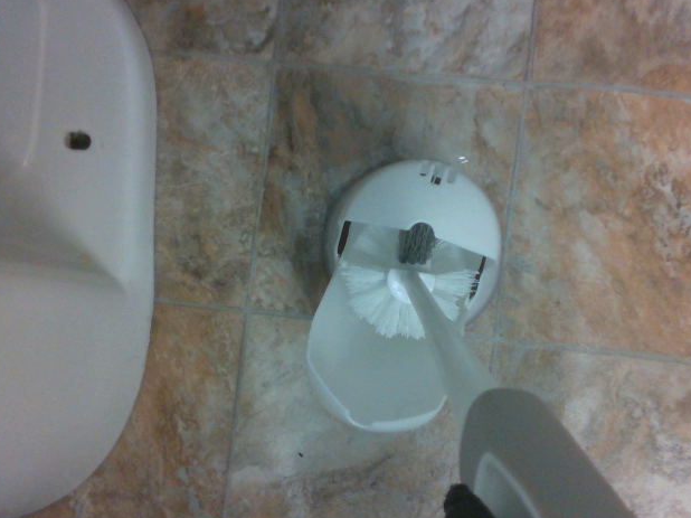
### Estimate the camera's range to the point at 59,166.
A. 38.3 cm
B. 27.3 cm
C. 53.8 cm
C. 53.8 cm

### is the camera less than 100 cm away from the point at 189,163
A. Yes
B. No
A. Yes

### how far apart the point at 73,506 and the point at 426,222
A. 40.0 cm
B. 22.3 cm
A. 40.0 cm

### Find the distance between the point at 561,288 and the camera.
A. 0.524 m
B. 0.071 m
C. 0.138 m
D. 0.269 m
A. 0.524 m

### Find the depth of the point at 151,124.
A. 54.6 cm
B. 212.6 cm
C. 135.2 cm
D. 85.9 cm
A. 54.6 cm

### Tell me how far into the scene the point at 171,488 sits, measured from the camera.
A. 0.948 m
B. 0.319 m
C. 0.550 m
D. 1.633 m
C. 0.550 m

